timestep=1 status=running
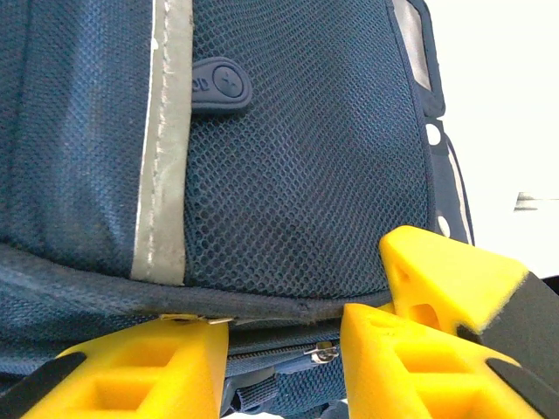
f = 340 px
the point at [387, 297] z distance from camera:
10 cm
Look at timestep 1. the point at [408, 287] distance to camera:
10 cm
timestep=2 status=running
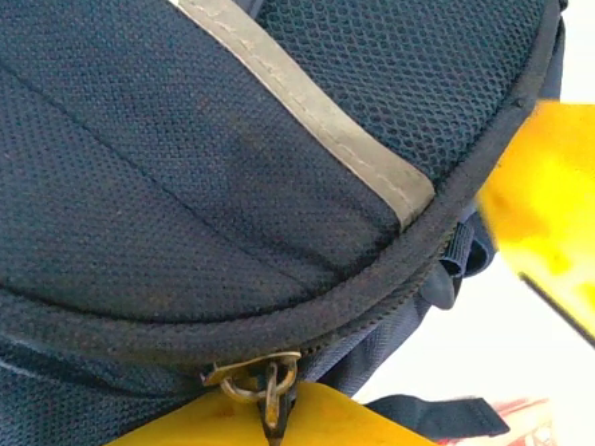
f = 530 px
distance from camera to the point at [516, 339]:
33 cm
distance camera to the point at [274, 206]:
8 cm
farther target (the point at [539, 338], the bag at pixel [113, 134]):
the point at [539, 338]
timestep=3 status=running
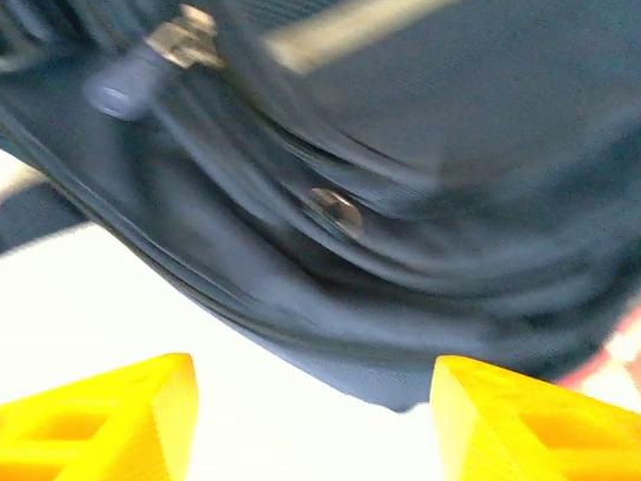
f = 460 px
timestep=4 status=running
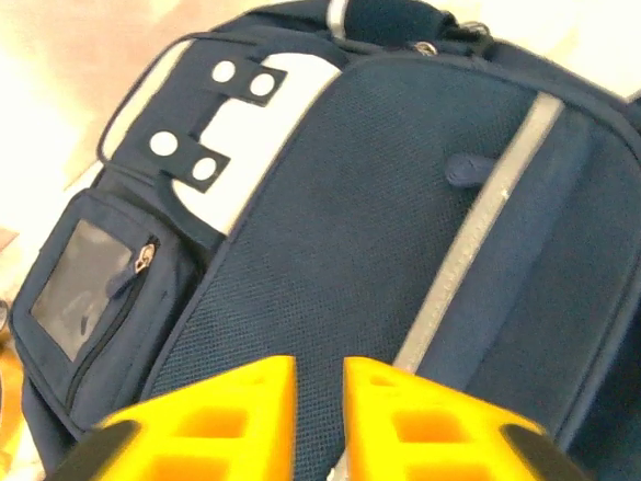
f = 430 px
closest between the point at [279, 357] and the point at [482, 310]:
the point at [279, 357]
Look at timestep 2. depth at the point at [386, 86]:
9 cm
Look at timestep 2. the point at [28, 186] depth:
7 cm
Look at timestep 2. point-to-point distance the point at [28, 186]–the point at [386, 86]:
6 cm
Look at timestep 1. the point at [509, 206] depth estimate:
61 cm
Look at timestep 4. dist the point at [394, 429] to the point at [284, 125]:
19 cm
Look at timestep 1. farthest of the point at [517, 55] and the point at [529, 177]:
the point at [529, 177]
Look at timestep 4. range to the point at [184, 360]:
19 cm
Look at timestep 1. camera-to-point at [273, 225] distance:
9 cm
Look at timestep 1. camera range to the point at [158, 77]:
8 cm
